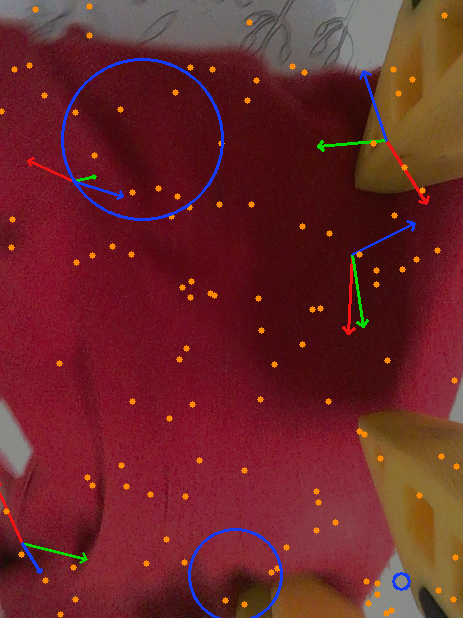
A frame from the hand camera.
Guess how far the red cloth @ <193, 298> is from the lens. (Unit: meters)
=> 0.115 m
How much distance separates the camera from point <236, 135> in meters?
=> 0.109 m
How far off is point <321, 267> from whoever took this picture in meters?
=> 0.113 m
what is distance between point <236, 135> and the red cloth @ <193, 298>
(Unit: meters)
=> 0.050 m
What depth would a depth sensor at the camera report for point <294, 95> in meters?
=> 0.107 m
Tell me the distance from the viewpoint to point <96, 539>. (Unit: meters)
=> 0.129 m
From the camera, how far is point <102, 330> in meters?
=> 0.118 m
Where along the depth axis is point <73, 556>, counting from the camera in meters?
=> 0.133 m
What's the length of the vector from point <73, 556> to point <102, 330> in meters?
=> 0.084 m
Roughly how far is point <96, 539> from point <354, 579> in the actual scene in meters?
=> 0.092 m
